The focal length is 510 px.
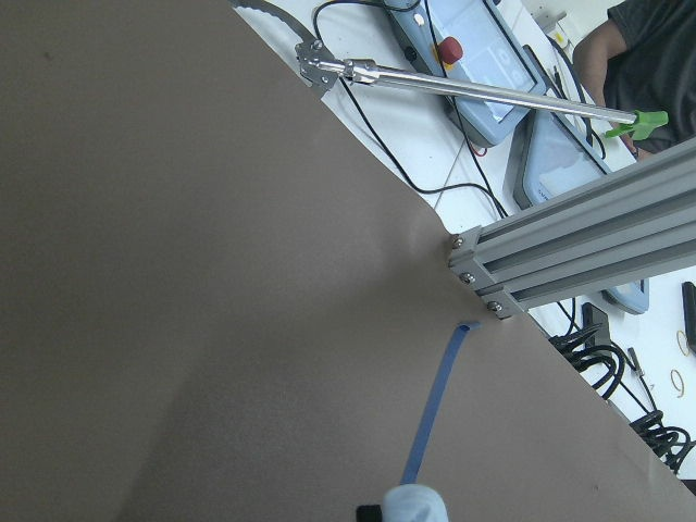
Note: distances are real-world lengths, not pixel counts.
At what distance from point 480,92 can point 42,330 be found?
1.731 ft

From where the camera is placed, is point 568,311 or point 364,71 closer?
point 364,71

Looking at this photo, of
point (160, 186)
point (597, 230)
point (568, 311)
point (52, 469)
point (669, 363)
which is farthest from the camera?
point (669, 363)

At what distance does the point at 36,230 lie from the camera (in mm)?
207

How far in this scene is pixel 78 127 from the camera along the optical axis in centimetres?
23.0

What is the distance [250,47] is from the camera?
31.1 cm

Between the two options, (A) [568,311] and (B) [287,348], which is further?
(A) [568,311]

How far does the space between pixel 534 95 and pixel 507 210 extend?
0.494 ft

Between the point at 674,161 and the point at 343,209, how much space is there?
18.6 cm

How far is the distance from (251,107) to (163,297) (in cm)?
12.9

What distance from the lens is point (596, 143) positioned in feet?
2.771

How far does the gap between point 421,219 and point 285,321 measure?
5.56 inches

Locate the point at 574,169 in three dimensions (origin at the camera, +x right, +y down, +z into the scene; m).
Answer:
(0.325, -0.137, 0.727)

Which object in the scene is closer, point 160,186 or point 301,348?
point 160,186

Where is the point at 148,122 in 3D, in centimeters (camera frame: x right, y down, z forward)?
(-10.0, -7.1, 25.3)

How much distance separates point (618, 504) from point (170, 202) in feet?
1.361

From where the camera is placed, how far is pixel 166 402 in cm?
21.8

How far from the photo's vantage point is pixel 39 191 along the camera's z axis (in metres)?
0.212

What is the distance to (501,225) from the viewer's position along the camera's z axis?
1.131ft

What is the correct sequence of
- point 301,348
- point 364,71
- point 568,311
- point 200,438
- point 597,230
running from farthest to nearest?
point 568,311 > point 364,71 > point 597,230 > point 301,348 > point 200,438

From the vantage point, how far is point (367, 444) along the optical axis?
10.82 inches

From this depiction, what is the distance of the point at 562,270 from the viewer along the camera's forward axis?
0.323 meters

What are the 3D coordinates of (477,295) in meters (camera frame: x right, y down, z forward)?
(0.095, 0.023, 0.370)
